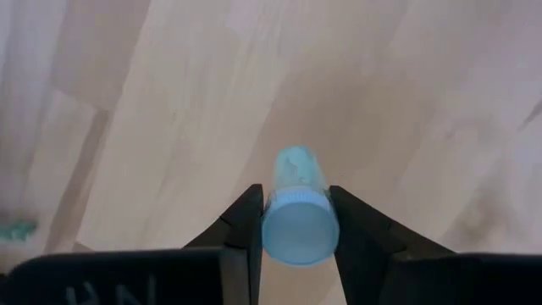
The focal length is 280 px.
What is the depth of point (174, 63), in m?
0.174
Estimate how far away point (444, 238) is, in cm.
18.5
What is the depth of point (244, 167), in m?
0.186
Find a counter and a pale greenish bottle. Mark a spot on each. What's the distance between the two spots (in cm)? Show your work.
Counter: at (169, 101), depth ≈ 18.0 cm
Pale greenish bottle: at (295, 207), depth ≈ 8.5 cm
Gap across the image ≈ 9.1 cm
Depth gap = 18.0 − 8.5 = 9.5 cm
Total distance = √(gap across the image² + depth gap²) = √(9.1² + 9.5²) = 13.2 cm
